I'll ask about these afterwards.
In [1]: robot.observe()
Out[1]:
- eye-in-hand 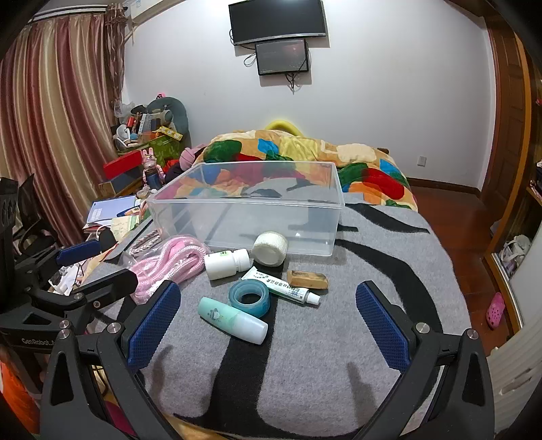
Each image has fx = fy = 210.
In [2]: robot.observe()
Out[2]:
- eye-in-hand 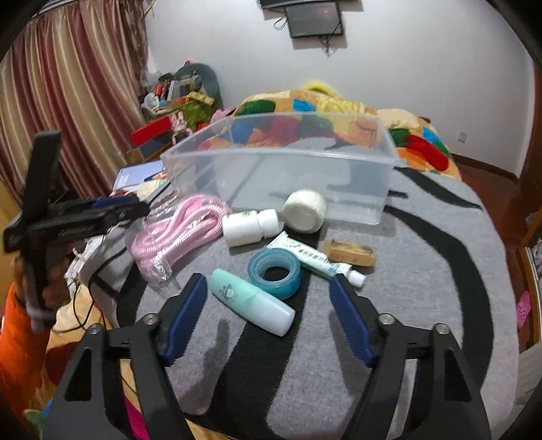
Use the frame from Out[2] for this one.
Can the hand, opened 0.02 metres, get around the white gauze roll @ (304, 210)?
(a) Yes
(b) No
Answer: (b)
